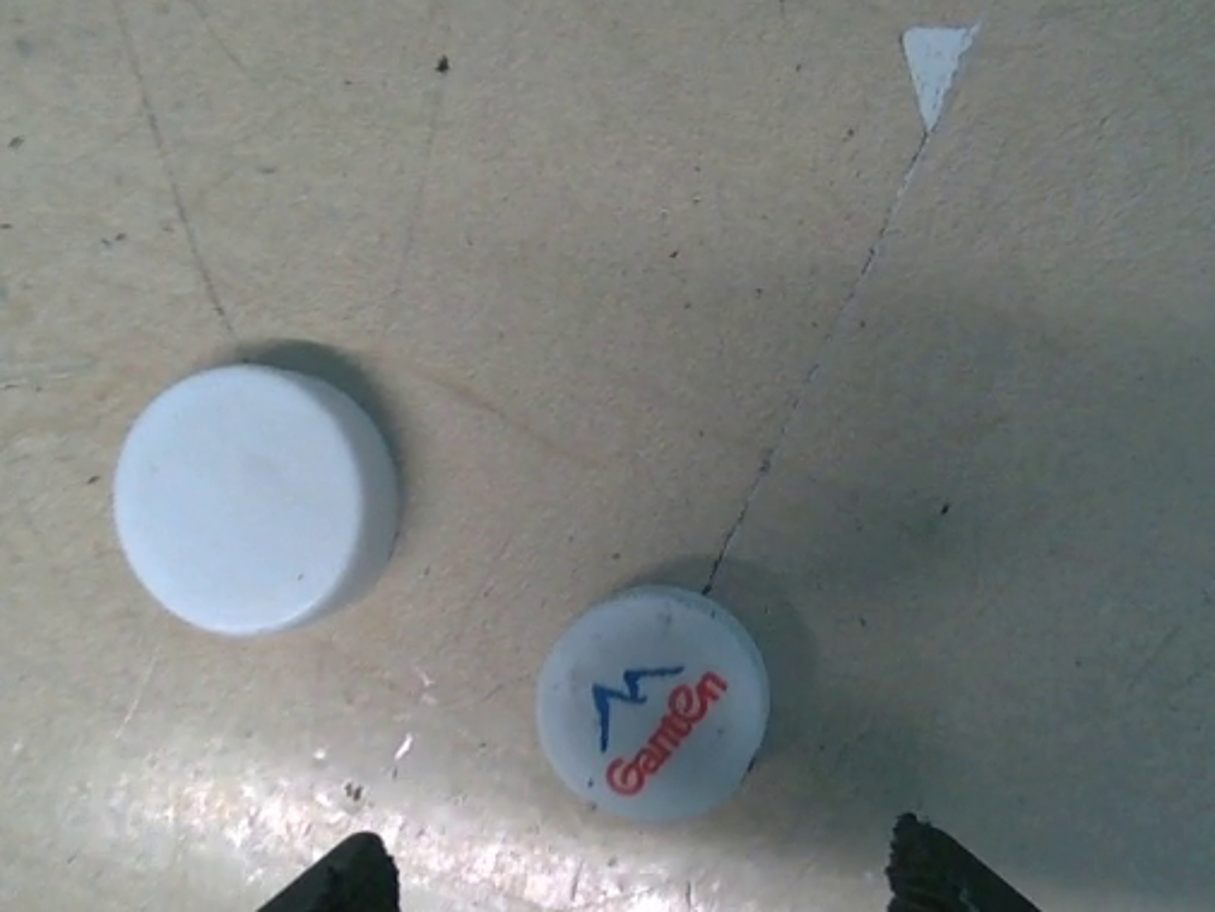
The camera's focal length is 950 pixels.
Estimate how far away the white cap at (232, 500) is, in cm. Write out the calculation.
Real span ≈ 4.1 cm
Edge pixels: (114, 500), (398, 500)
Span in the image = 398 − 114 = 284 px
Depth = focal length × real span ÷ span in the image = 950 × 4.1 ÷ 284 = 13.7 cm
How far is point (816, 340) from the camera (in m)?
0.13
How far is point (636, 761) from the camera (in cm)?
12.7
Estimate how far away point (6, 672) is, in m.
0.15
